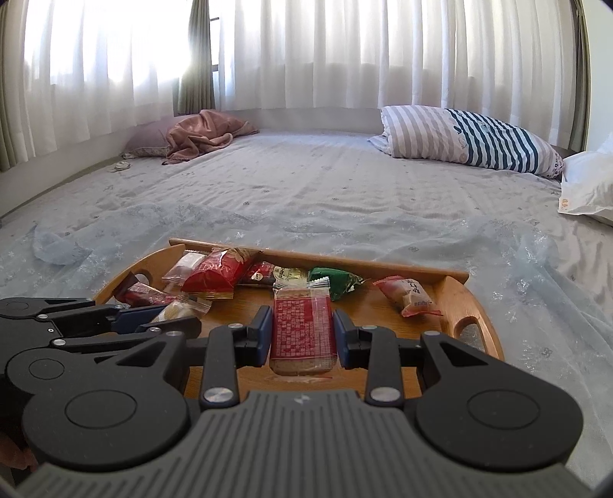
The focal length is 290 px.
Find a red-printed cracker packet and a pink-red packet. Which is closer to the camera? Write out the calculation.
Red-printed cracker packet: pixel (301, 330), depth ≈ 13.0 cm
Pink-red packet: pixel (410, 297), depth ≈ 24.5 cm
Depths: 13.0 < 24.5
Answer: red-printed cracker packet
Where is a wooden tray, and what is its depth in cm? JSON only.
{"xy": [452, 295], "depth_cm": 25.7}
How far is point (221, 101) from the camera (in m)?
1.512
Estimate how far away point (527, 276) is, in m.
0.277
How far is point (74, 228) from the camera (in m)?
0.443
